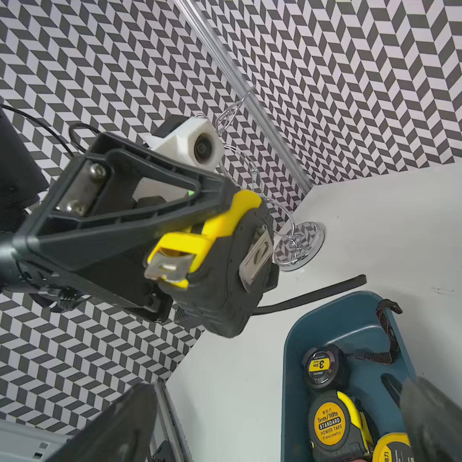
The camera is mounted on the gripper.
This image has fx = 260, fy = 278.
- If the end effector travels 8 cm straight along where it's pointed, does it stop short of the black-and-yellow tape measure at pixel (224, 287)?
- no
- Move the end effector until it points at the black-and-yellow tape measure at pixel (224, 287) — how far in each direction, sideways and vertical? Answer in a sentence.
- The in-plane displacement between the gripper axis and the black-and-yellow tape measure at pixel (224, 287) amounts to 1.5 cm left and 1.6 cm up.
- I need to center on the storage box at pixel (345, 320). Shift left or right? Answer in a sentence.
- Horizontally, the storage box at pixel (345, 320) is offset from the gripper to the right.
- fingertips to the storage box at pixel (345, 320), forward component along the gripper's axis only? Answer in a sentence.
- In the gripper's forward direction, the gap from the tips to the storage box at pixel (345, 320) measures 23.3 cm.
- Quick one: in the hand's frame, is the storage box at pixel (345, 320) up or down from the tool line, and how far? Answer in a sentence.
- The gripper's vertical error to the storage box at pixel (345, 320), expressed in its own frame, is 18.6 cm down.
